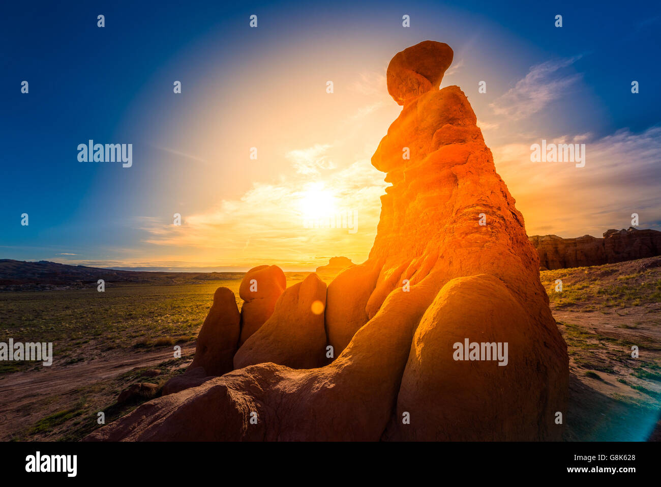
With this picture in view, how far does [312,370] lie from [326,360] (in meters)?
3.62

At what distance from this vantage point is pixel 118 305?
40.3m

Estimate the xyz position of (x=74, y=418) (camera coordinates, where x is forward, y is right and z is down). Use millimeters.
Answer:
(8281, -8688, 5918)

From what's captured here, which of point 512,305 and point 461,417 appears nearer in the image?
point 461,417

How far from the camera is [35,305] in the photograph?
131 feet

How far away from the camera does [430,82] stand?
33.2 feet

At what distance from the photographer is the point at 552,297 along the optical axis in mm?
21094

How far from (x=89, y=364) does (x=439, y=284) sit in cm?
2036

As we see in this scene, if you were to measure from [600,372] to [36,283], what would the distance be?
11618 centimetres

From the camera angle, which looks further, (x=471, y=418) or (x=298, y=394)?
(x=298, y=394)

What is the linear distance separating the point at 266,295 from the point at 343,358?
7713mm

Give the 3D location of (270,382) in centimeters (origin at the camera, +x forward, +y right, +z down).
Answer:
(468, -116, 267)

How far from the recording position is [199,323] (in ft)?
81.8

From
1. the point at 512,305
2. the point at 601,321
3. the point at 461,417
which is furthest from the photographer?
the point at 601,321

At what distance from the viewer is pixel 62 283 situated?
3127 inches

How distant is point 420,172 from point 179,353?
16548mm

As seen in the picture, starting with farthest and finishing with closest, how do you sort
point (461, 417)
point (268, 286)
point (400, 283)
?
1. point (268, 286)
2. point (400, 283)
3. point (461, 417)

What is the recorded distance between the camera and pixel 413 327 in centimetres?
470

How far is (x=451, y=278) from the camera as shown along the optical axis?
17.0ft

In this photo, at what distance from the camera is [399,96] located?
10648 millimetres

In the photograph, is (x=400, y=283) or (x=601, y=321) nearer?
(x=400, y=283)

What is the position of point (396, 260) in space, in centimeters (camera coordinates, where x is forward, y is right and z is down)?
(805, 217, 57)
